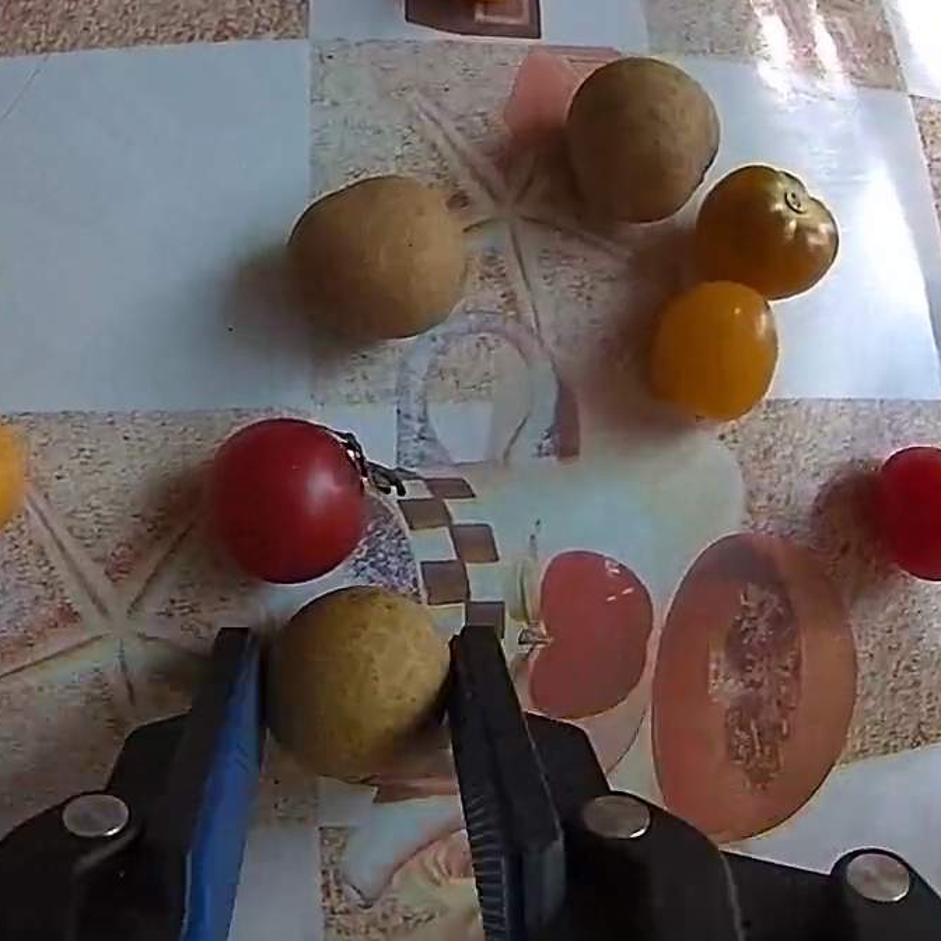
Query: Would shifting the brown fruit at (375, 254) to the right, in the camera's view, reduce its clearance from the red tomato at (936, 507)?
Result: Yes.
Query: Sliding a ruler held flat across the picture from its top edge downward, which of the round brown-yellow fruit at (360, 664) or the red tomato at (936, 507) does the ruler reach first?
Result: The red tomato.
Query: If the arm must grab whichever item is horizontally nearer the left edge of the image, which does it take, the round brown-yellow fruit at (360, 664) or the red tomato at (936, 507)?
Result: The round brown-yellow fruit.
